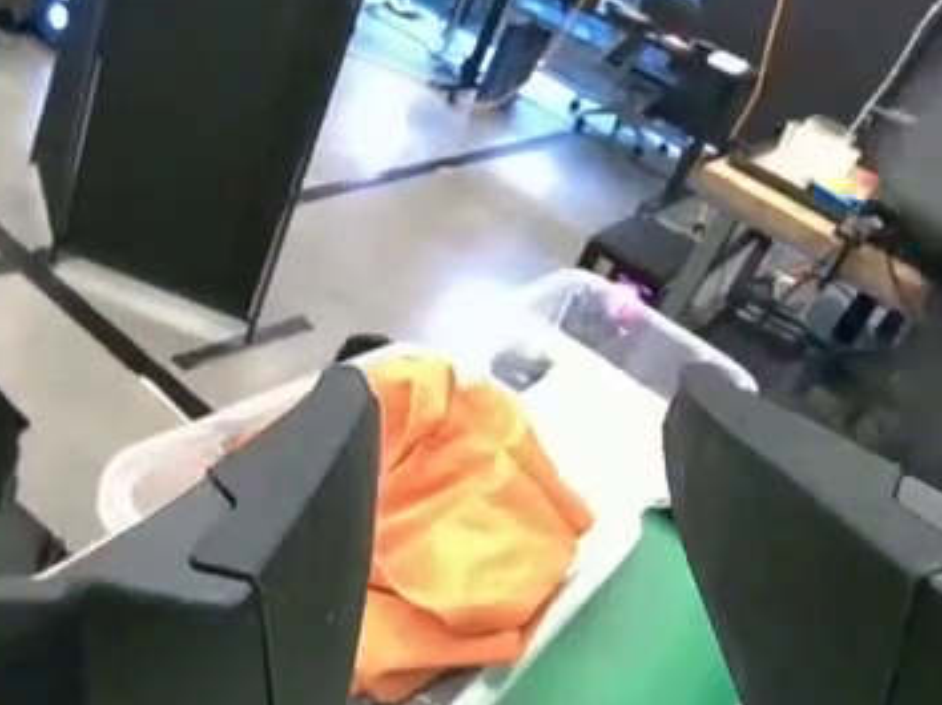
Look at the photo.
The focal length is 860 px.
Query: Estimate how much forward motion is left before the fingertips come level with the rust-orange towel at [480, 514]. Use m.
Result: 0.254 meters
